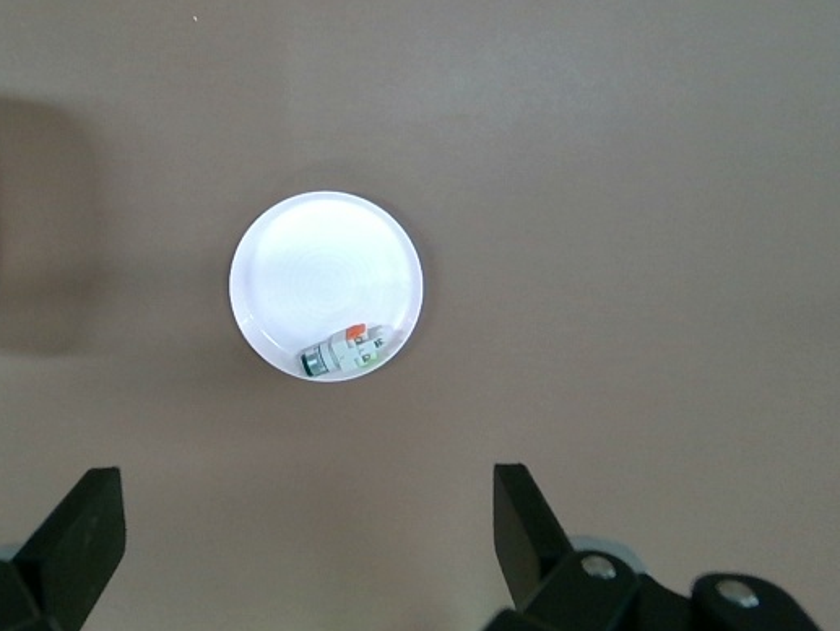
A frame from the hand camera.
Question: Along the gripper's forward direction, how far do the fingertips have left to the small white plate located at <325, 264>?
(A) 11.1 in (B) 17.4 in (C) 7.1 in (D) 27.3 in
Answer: (B) 17.4 in

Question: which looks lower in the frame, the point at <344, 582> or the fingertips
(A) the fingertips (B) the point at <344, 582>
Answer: (B) the point at <344, 582>

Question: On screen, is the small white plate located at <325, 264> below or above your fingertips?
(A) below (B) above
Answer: (B) above

